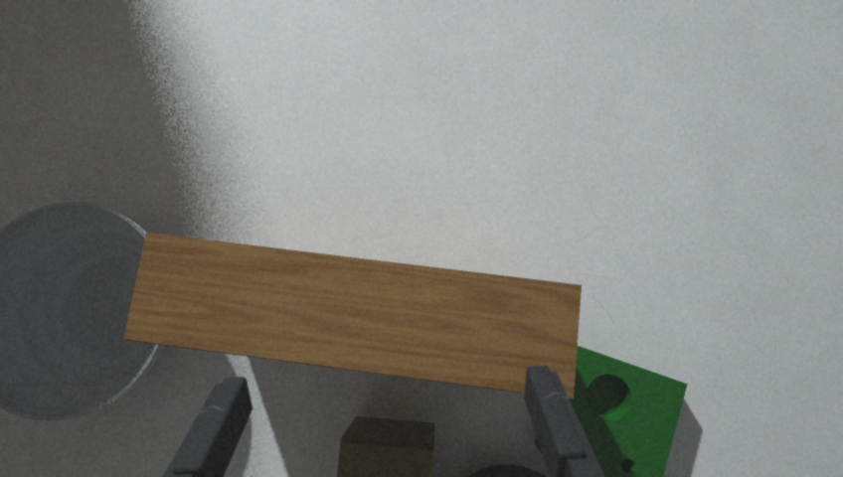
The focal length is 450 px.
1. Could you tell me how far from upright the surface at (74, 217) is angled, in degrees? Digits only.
26
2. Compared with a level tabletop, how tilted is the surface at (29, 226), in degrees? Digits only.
73
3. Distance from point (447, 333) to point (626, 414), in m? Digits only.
0.14
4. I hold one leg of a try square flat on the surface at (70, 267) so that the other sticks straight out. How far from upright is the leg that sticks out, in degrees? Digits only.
42
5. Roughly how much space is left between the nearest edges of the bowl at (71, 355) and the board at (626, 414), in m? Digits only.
0.21
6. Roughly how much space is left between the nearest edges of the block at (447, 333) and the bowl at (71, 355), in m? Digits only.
0.02
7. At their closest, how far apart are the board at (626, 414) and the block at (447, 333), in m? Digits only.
0.02
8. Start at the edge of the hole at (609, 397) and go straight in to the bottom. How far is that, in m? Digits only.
0.01
